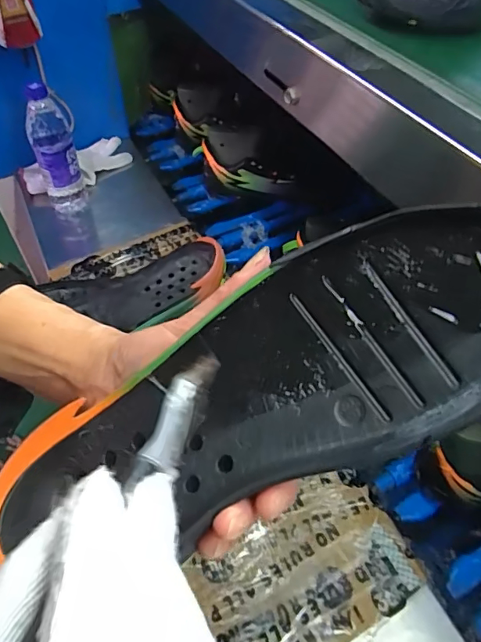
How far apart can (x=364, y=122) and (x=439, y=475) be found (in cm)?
38.2

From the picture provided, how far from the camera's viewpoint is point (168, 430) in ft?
0.726

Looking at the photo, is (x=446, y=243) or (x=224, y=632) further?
(x=224, y=632)

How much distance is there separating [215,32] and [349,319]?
1.482ft

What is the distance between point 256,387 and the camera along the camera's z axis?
24.2 cm

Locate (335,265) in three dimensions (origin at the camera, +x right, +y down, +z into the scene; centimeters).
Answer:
(4.6, -2.9, 24.0)

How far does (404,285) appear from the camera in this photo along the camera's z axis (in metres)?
0.228

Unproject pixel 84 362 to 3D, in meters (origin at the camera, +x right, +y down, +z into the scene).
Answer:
(-0.091, 0.021, 0.283)

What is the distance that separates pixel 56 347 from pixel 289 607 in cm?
36.7

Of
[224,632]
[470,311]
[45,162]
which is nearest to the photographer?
[470,311]

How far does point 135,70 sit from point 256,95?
0.794 ft

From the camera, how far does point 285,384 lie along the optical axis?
0.239 m

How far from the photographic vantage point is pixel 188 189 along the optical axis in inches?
34.35

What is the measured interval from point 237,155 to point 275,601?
23.93 inches

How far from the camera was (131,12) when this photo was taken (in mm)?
753

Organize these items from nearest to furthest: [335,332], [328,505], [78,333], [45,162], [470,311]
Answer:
1. [470,311]
2. [335,332]
3. [78,333]
4. [328,505]
5. [45,162]

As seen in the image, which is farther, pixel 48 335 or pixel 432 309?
pixel 48 335

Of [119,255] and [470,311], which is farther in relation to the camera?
[119,255]

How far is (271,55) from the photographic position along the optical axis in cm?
44.3

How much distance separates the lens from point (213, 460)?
238 mm

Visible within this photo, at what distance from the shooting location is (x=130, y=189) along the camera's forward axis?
871 mm

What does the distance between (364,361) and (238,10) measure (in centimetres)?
40.8

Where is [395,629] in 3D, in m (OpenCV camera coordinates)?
(0.138, 0.271, 0.511)
